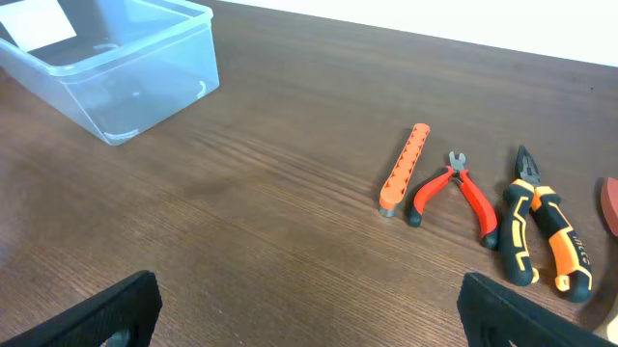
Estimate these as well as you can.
Prompt: How far ahead of the fingertips, along the gripper's axis, is the orange scraper seen at <396, 184> in centimetres? Use a full sentence.
Response: The approach-axis offset between the TCP and the orange scraper seen at <396, 184> is 17.3cm.

Prompt: Distance between end-effector fingertips and the small box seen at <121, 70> in centimetres? Use a full sentence.
Response: The distance from the fingertips to the small box is 31.2cm.

Prompt: How far the fingers are from the black-and-orange pliers seen at <436, 182> in centimetres? Use a full sentence.
Response: The distance from the fingertips to the black-and-orange pliers seen at <436, 182> is 23.0cm.

Prompt: Should the end effector go left or right so it's aligned with the orange scraper seen at <396, 184>? Use a full sentence.
Response: In this image, the orange scraper seen at <396, 184> sits on the gripper's right.

